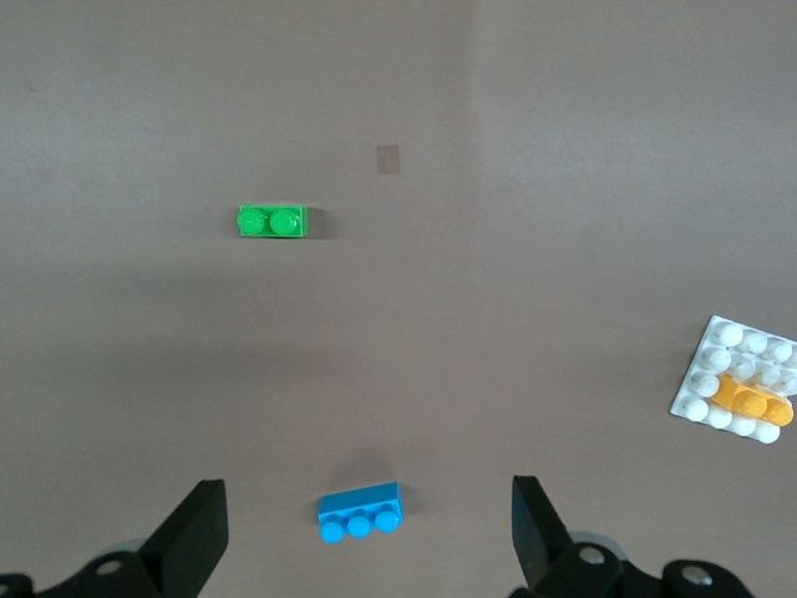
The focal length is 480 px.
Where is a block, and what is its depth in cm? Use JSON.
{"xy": [355, 511], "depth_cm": 54.8}
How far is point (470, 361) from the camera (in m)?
0.558
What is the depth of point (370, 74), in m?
0.497
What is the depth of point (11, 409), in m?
0.550
